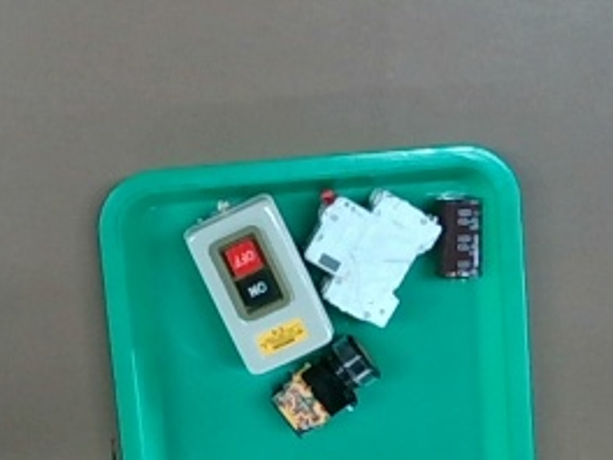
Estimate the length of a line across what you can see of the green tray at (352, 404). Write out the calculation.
Real size ≈ 26.3 cm
Opposite edges: (119, 425), (528, 389)
Size in the image = √((528 - 119)² + (425 - 389)²) = 411 px
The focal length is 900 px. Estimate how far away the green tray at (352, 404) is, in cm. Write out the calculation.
Depth = focal length · real size / size in the image = 900 · 26.3 / 411 = 57.6 cm
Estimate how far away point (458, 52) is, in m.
0.575
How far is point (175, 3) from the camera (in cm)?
56.9
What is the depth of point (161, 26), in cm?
57.0
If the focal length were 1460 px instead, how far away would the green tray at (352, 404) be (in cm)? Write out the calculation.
Depth = focal length · real size / size in the image = 1460 · 26.3 / 411 = 93.4 cm
